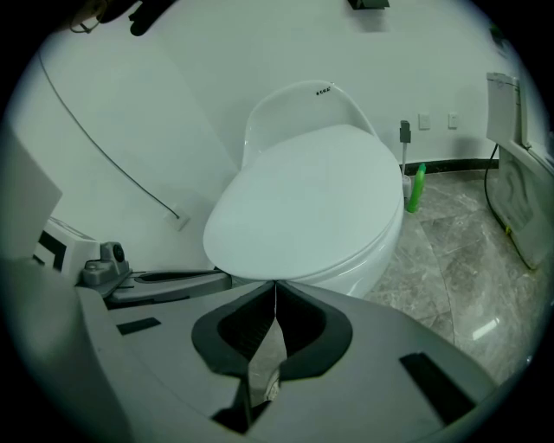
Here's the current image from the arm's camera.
what depth is point (173,150) at
505 mm
Quick one: point (260,147) nearer the lens than point (190,144)? Answer yes or no.
yes
Give the depth of point (205,194) relative to the camera.
673 mm
How far is point (232,131) from me, looking through this camera?
735 mm
Distance, point (190,144) to point (173,150)?
124 mm
is point (177,290) nearer to camera compared to point (200,167)
Answer yes or no.
yes
